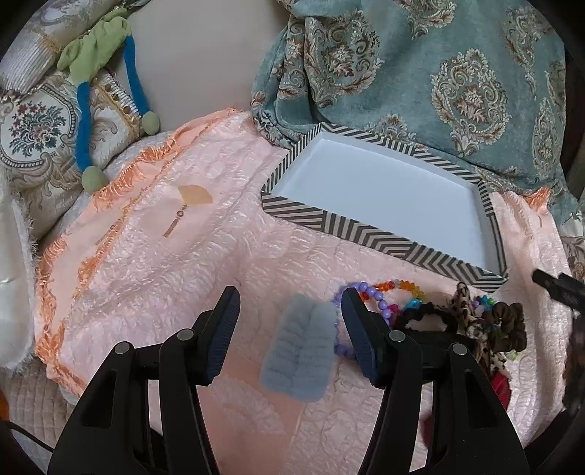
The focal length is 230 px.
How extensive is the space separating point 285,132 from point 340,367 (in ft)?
1.29

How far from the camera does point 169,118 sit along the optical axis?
1.787ft

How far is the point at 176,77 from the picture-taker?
0.45 meters

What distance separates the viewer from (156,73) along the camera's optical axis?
0.43m

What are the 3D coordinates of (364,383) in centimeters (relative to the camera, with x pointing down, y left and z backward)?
(12.1, -6.2, -15.3)

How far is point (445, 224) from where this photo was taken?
0.27 meters

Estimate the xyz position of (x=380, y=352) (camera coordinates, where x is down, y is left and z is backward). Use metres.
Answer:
(0.040, -0.032, -0.068)

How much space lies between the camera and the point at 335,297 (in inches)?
8.15

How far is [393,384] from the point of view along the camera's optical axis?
5.2cm

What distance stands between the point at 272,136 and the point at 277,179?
16.0 cm

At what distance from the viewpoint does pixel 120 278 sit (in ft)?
0.70

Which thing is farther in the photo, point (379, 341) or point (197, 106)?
point (197, 106)

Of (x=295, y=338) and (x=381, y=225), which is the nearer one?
(x=295, y=338)

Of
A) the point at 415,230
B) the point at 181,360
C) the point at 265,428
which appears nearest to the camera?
the point at 181,360

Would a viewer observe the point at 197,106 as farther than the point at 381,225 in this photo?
Yes

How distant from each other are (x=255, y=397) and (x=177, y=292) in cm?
11.1

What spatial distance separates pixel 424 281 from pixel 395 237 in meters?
0.06

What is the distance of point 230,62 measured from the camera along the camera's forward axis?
0.41 meters

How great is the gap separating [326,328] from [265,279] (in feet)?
0.27

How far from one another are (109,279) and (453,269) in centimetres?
41.1

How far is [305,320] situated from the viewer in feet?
0.52

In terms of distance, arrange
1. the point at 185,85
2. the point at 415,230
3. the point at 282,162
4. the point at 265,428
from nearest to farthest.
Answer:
1. the point at 265,428
2. the point at 415,230
3. the point at 282,162
4. the point at 185,85

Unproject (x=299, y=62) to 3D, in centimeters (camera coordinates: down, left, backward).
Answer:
(-33.9, -1.9, -33.4)
